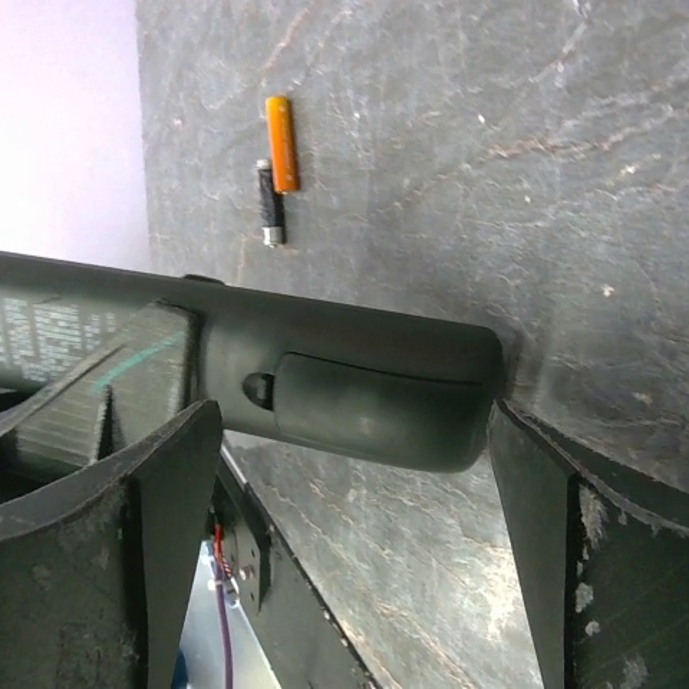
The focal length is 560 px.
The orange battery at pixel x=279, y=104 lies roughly 16.9 centimetres from the fingertips.
